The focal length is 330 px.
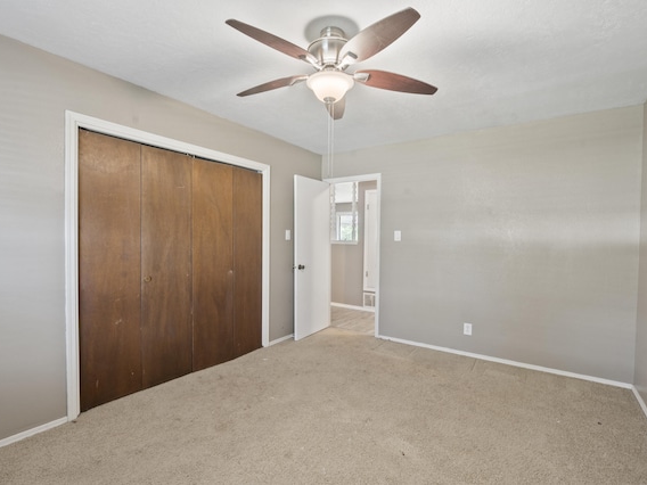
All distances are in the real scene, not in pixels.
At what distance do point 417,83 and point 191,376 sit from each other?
286 centimetres

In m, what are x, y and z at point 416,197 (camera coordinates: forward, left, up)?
(3.85, -1.07, 0.52)

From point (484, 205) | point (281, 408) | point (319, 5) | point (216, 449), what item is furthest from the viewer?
point (484, 205)

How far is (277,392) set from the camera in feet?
8.60

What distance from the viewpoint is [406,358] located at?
3.45m

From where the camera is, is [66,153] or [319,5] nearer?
[319,5]

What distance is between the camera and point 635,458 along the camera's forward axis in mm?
1946

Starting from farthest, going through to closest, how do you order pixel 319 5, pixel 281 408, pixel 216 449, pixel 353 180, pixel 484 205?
pixel 353 180 → pixel 484 205 → pixel 281 408 → pixel 216 449 → pixel 319 5

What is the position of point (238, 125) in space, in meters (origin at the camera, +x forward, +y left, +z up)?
(3.26, 0.86, 1.18)

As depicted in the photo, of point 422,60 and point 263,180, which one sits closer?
point 422,60

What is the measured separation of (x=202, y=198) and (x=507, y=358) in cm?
336

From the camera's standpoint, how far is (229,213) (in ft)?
10.6

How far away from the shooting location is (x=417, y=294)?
151 inches

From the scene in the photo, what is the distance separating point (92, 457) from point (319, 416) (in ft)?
4.49

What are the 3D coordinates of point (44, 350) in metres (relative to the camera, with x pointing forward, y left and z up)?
(2.02, 1.78, -0.69)

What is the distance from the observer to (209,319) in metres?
3.06

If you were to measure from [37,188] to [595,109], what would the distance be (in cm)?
432

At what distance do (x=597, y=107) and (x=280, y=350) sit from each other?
3707mm

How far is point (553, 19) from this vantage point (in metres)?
1.71

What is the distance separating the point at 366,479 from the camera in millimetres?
1698

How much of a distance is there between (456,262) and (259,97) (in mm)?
2593

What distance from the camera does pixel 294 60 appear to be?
6.78 ft

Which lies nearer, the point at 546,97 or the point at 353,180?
the point at 546,97
